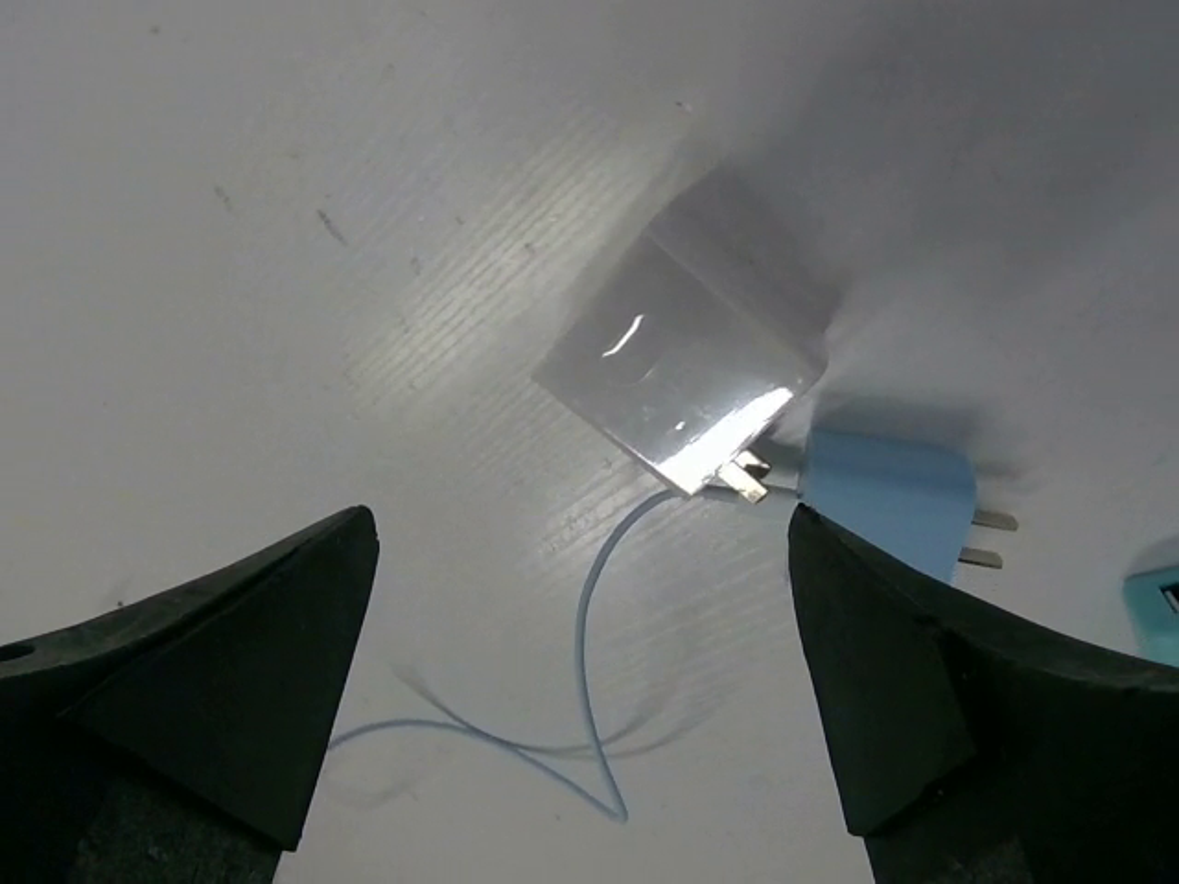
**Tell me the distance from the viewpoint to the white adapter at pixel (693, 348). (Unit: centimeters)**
18.0 centimeters.

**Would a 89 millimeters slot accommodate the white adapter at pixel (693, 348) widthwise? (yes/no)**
Yes.

